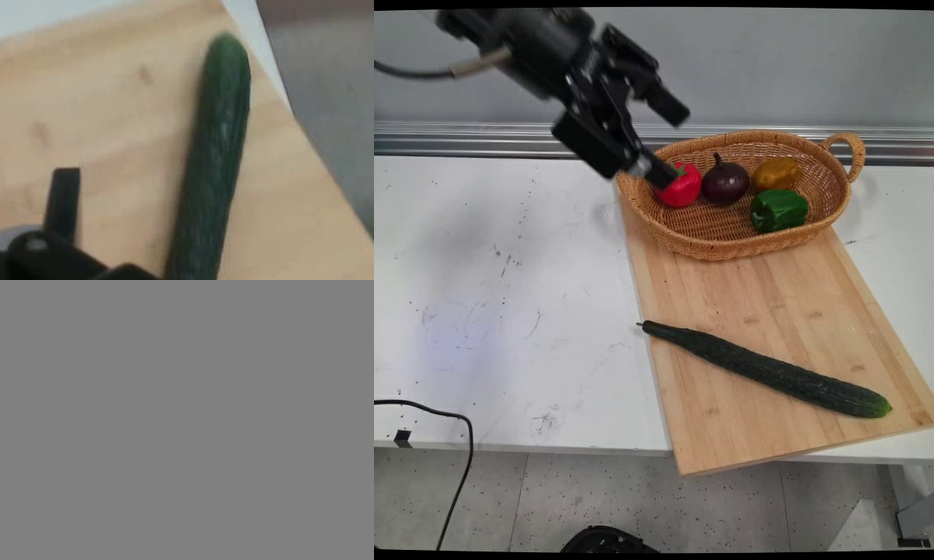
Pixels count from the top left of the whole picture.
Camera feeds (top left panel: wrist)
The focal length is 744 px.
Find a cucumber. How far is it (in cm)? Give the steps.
Position in the image: (214, 156)
Opposite edges: (185, 163), (238, 173)
Span in pixels = √((238 − 185)² + (173 − 163)²) = 54 px
Physical span ≈ 3.8 cm
Distance from the camera = focal length × physical span ÷ span in pixels = 744 × 3.8 ÷ 54 = 52.4 cm
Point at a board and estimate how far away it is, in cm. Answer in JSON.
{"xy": [83, 118], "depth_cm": 57.8}
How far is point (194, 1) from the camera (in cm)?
64.8
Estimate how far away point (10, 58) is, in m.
0.613
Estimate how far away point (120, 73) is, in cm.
60.3
